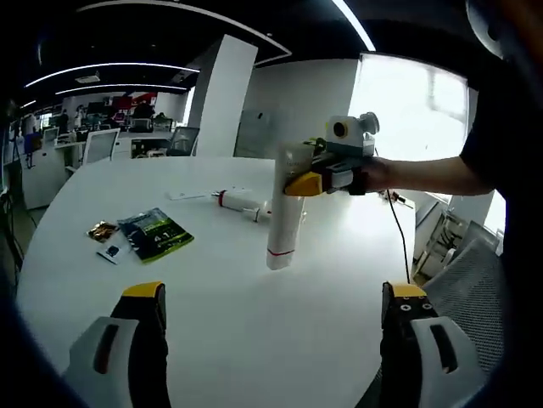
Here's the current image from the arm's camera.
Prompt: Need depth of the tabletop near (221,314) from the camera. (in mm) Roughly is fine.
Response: about 189 mm

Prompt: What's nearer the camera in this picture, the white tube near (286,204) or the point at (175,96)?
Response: the white tube near (286,204)

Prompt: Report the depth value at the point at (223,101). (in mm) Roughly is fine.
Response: about 2499 mm

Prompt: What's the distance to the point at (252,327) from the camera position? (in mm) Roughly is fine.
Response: about 183 mm

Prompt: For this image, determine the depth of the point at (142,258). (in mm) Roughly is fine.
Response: about 225 mm

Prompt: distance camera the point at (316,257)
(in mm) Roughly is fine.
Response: about 350 mm

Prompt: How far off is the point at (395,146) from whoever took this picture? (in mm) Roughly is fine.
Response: about 1890 mm

